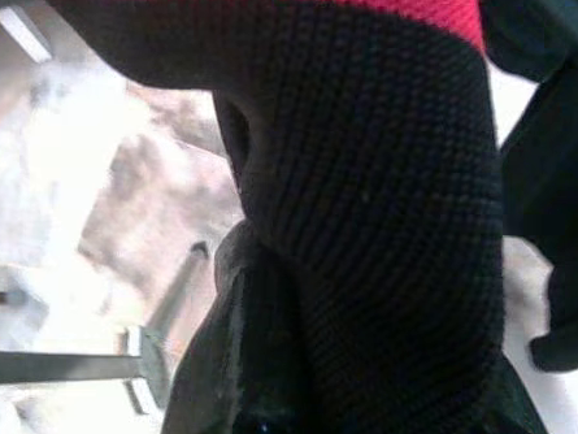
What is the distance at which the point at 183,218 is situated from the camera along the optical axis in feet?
2.901

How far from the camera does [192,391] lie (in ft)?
0.203

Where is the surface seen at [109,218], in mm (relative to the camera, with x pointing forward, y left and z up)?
(900, 307, -4)

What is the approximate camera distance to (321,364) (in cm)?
6.2

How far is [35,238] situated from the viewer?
2.982 ft

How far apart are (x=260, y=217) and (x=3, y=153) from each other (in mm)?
1078

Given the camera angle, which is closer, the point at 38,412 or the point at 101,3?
the point at 101,3

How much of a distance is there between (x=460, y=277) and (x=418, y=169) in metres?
0.012

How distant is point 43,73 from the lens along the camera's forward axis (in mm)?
1045

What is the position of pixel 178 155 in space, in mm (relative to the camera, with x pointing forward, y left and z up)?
(929, 195, 109)

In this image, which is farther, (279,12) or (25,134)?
(25,134)

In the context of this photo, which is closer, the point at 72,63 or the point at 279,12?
the point at 279,12

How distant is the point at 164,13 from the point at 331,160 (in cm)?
2.6

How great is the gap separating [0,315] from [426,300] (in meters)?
0.959

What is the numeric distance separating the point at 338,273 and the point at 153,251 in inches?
33.11

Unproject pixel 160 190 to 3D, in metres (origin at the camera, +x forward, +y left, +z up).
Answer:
(0.909, 0.222, 0.046)

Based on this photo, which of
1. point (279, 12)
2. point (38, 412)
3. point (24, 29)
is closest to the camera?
point (279, 12)

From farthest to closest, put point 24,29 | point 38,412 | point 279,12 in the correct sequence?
point 24,29
point 38,412
point 279,12

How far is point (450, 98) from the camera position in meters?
0.056

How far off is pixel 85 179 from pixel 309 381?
954 mm

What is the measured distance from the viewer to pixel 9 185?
3.148ft

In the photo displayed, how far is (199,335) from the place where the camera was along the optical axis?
0.234 feet

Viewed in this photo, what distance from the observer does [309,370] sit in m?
0.062
